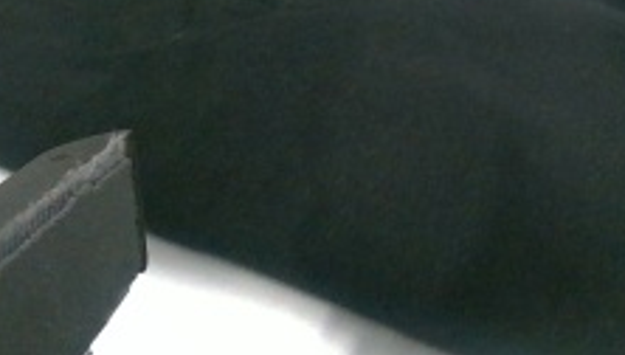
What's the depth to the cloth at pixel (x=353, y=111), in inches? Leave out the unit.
7.7
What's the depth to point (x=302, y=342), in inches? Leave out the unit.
6.6
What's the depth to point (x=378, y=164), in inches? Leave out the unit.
7.3
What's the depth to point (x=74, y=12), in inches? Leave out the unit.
8.3
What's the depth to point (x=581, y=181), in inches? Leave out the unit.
7.3
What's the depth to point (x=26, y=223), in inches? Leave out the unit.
2.6
